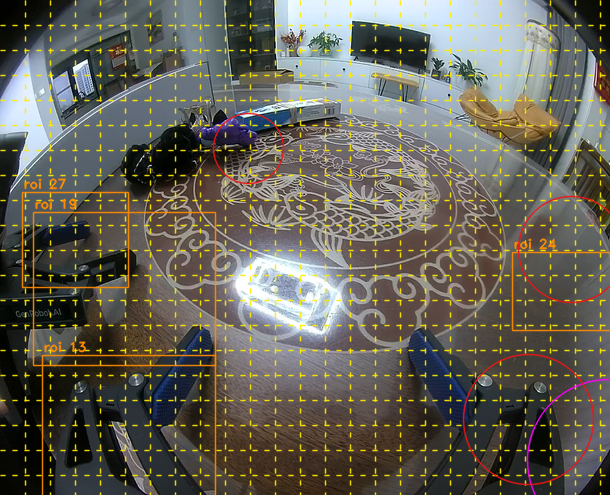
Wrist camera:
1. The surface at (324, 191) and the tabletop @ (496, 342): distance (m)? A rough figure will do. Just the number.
0.17
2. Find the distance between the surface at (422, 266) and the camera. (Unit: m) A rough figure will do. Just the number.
0.14
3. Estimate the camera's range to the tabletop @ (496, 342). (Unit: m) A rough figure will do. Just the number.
0.11
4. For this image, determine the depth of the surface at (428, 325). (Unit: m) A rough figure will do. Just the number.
0.12
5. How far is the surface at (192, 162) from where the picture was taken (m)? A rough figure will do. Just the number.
0.22
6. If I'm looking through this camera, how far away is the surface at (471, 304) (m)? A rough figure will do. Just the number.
0.12
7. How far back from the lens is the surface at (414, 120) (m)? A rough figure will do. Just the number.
0.32
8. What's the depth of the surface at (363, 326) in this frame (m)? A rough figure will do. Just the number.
0.12
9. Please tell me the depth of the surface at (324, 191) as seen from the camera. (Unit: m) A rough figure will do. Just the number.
0.19
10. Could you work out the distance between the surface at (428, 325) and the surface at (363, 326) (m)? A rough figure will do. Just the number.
0.04
